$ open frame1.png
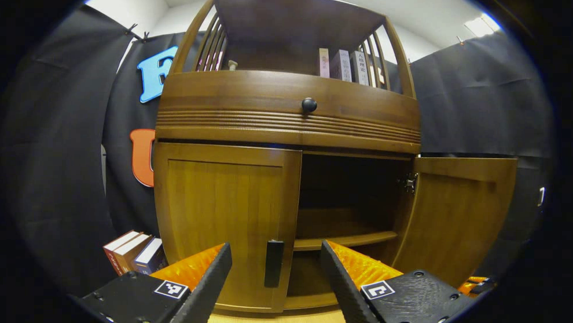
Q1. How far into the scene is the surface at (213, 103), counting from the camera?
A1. Roughly 0.289 m from the viewpoint.

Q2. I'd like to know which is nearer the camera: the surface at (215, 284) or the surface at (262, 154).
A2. The surface at (215, 284).

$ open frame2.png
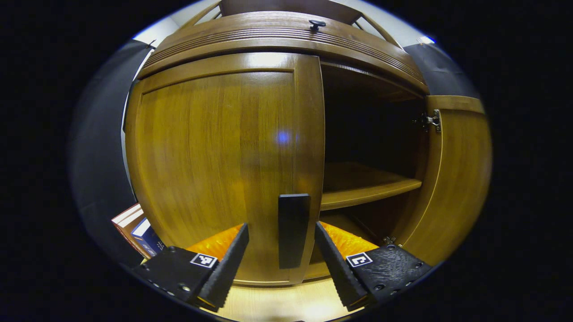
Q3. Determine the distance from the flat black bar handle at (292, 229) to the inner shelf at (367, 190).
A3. It's about 0.135 m.

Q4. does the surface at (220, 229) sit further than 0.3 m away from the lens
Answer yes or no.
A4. no

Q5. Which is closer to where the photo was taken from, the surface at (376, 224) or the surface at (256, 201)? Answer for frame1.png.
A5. Pretty sure it's the surface at (256, 201).

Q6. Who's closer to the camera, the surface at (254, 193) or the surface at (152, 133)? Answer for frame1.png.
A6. The surface at (254, 193), it seems.

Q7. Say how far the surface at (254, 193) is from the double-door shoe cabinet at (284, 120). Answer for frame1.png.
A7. About 0.149 m, straight-line.

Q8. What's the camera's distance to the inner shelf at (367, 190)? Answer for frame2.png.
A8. That's 0.196 m.

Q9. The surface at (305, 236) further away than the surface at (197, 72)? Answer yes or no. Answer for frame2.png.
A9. yes

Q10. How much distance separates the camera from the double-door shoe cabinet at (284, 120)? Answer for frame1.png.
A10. 0.304 m, roughly.

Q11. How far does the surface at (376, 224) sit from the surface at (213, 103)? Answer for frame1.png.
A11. Roughly 0.494 m in a straight line.

